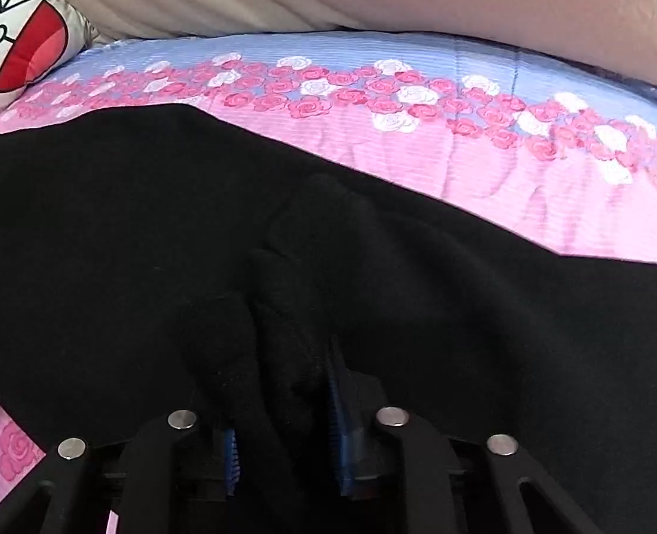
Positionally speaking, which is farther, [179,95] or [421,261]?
[179,95]

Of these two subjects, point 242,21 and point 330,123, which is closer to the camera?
point 330,123

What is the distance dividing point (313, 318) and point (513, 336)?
0.08m

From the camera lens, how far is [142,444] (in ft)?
0.22

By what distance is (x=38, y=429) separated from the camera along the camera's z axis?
0.403ft

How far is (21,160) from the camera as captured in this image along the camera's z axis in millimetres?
217

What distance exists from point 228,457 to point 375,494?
0.04 metres

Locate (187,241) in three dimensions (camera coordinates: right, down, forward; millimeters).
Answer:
(-73, -13, 181)

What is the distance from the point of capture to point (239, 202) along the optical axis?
0.629 feet

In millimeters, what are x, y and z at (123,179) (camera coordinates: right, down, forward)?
(-132, -57, 207)

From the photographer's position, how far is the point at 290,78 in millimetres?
329

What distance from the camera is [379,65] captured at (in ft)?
1.11

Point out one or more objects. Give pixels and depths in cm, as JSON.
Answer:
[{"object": "black pants", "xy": [488, 323], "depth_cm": 14.3}]

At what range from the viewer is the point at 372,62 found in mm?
346

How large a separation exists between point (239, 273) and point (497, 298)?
11.7 centimetres

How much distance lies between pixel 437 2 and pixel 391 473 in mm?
407

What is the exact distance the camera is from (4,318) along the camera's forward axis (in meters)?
0.15

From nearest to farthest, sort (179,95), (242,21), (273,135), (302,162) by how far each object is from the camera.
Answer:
(302,162) → (273,135) → (179,95) → (242,21)
